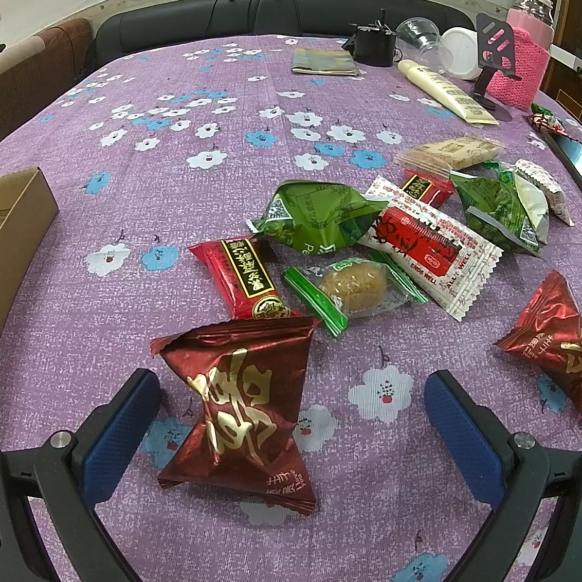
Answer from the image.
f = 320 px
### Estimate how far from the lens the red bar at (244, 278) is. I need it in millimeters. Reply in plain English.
The depth of the red bar at (244, 278) is 117 mm.

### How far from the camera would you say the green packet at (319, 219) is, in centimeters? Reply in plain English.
The depth of the green packet at (319, 219) is 12.1 cm.

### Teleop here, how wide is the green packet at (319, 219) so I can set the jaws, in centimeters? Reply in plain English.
The real-world width of the green packet at (319, 219) is close to 4.2 cm.

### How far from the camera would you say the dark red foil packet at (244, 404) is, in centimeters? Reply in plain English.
The dark red foil packet at (244, 404) appears at a camera distance of 8.1 cm.

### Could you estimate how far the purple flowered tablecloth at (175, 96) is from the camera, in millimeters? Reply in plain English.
The camera is separated from the purple flowered tablecloth at (175, 96) by 276 mm.

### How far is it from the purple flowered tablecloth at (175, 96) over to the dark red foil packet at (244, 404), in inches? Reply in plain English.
In the real scene, the purple flowered tablecloth at (175, 96) and the dark red foil packet at (244, 404) are separated by 12.6 in, point to point.

